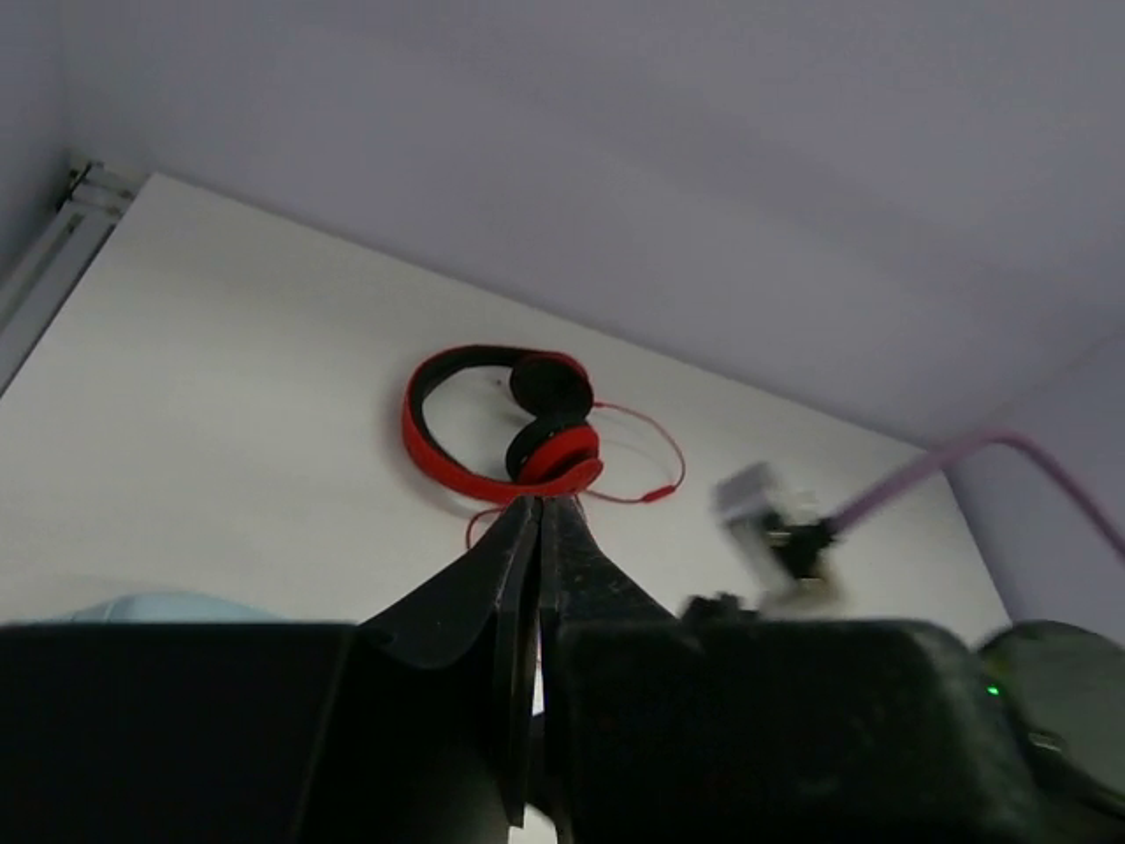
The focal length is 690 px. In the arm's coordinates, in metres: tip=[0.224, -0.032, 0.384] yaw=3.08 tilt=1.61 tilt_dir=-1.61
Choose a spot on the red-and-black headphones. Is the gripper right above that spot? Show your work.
Red-and-black headphones: at (552, 458)
Spot straight below the gripper: (280, 841)
Error right in the image: about 0.141 m
Error up in the image: about 0.289 m
Image right, in the arm's axes = (cos(yaw), sin(yaw)) = (cos(3.08), sin(3.08)) = (-0.998, 0.062)
Image up, in the arm's axes = (-sin(yaw), cos(yaw)) = (-0.062, -0.998)
Move = error right * image right + error up * image up = 0.141 * (-0.998, 0.062) + 0.289 * (-0.062, -0.998) = (-0.159, -0.280) m
Goal = tip + move = (0.224, -0.032) + (-0.159, -0.280) = (0.065, -0.312) m
Length of the move = sqrt((-0.159)^2 + (-0.280)^2) = 0.322 m
Lined up (within 0.02 m)? 0.322 >= 0.02, so no
